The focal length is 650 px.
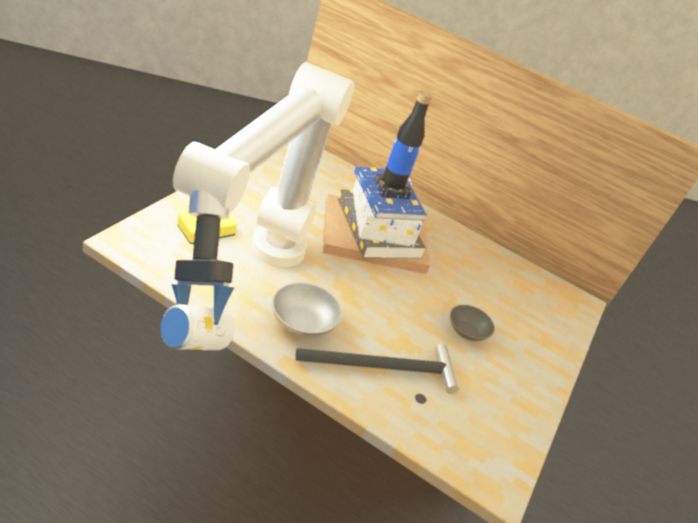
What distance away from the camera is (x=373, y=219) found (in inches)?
57.88

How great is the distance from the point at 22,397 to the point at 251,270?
1.16 m

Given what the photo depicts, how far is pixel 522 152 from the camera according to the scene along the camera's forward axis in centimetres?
163.2

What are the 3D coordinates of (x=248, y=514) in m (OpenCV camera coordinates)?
(-0.311, 0.781, 1.995)

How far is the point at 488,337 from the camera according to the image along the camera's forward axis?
1401mm

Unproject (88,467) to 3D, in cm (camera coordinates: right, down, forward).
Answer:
(-79.6, 63.1, 197.8)

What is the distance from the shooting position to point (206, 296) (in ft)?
4.34

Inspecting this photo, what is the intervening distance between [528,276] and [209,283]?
35.46 inches

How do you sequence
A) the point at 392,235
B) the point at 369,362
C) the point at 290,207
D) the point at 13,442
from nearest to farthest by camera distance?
the point at 369,362 → the point at 290,207 → the point at 392,235 → the point at 13,442

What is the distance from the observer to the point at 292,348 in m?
1.28

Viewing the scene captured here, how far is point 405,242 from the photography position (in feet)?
5.00

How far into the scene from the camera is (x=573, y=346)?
1506 millimetres

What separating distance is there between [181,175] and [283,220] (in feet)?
1.05

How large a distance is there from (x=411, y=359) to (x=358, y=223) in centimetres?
38.6

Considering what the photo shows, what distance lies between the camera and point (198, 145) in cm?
112.9

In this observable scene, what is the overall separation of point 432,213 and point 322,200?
0.31 m

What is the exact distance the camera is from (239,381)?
237.1 cm

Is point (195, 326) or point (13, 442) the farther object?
point (13, 442)

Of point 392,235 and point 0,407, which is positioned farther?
point 0,407

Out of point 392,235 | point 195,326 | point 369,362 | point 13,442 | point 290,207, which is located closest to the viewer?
point 195,326

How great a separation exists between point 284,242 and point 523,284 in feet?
2.06

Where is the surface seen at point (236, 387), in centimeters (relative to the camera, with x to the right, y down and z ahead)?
(-41.0, 45.7, 234.6)
